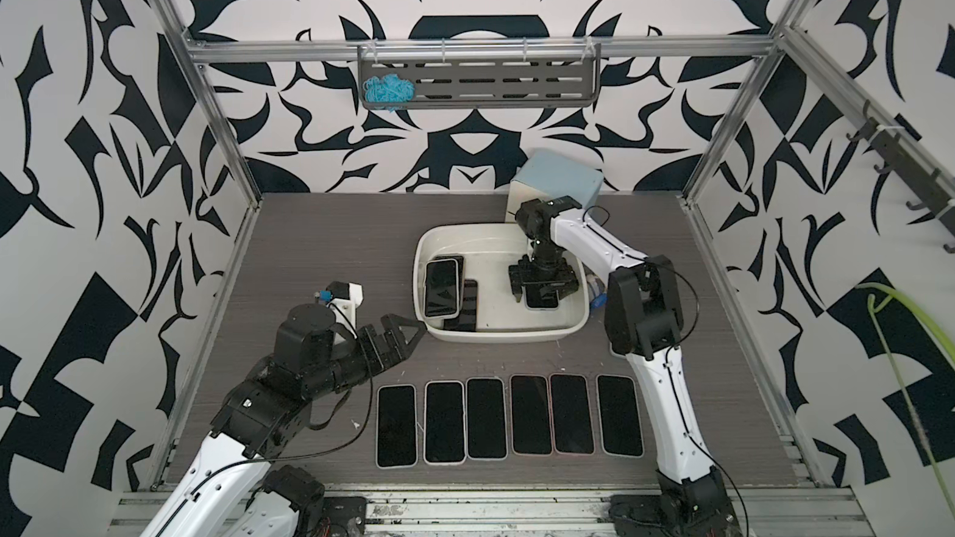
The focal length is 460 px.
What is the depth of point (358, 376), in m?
0.621
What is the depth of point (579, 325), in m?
0.896
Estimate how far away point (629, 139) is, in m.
1.142
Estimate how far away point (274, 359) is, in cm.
53.8
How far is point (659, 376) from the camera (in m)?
0.653
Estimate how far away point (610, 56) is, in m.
0.983
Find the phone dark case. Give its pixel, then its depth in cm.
(532, 433), 83.5 cm
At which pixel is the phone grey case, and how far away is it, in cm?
(486, 436), 82.4 cm
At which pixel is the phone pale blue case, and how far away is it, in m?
(397, 406), 0.868 m
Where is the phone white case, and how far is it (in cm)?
(444, 400), 87.7 cm
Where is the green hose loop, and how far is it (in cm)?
(871, 287), 72.3 cm
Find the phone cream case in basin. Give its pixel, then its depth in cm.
(442, 276), 106.1 cm
